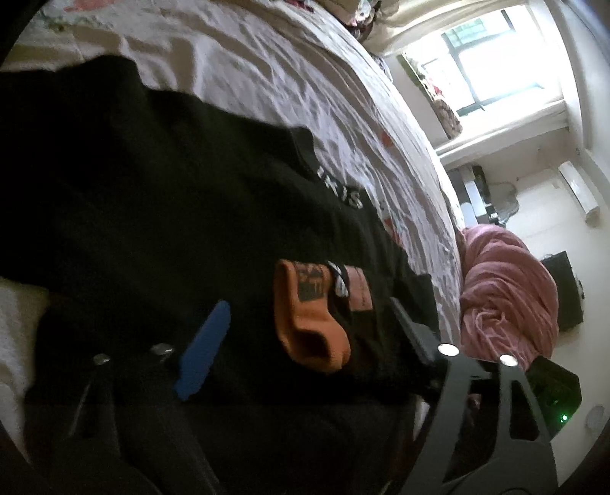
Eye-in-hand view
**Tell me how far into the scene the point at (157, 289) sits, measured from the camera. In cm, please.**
I'd say 10.3 centimeters.

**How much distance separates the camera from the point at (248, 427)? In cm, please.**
About 11.0 centimeters.

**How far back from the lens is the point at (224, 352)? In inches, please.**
It's roughly 4.8 inches from the lens.

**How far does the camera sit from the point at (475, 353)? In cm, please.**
That's 49.5 centimeters.

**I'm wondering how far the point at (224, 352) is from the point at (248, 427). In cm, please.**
Looks like 5.4 centimeters.

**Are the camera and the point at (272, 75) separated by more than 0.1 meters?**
Yes

